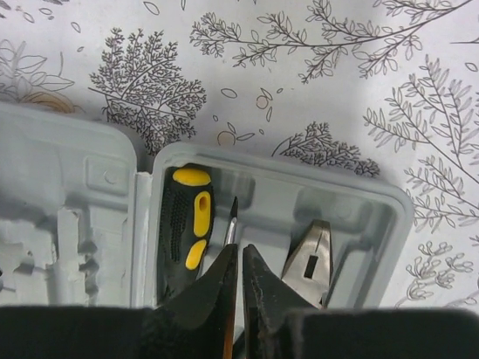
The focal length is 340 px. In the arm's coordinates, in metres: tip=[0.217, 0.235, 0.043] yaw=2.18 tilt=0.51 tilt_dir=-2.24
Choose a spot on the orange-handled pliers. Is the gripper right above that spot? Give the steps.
Orange-handled pliers: pixel (310, 257)
Going straight down, the gripper lands at: (247, 231)
Offset right in the image ≈ 0.031 m
Offset up in the image ≈ -0.011 m
Image right, in the arm's axes = (cos(yaw), sin(yaw)) = (cos(2.18), sin(2.18)) = (-0.572, 0.820)
Image up, in the arm's axes = (-sin(yaw), cos(yaw)) = (-0.820, -0.572)
Move = offset right × image right + offset up × image up = 0.031 × (-0.572, 0.820) + (-0.011) × (-0.820, -0.572) = (-0.009, 0.032) m
Goal = tip + move = (0.217, 0.235) + (-0.009, 0.032) = (0.208, 0.267) m
Length of the move = √((-0.009)² + 0.032²) = 0.033 m
Lined up (within 0.02 m)? 0.033 ≥ 0.02, so no
